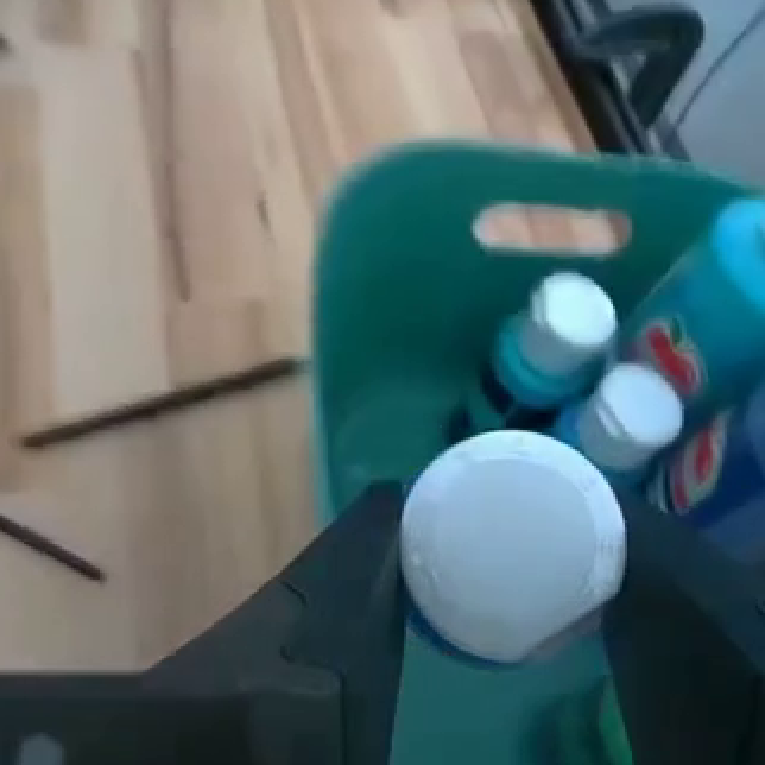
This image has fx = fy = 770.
gripper opening for the white cap (meters) ... 0.03
the white cap z-depth (meters) ... 0.09
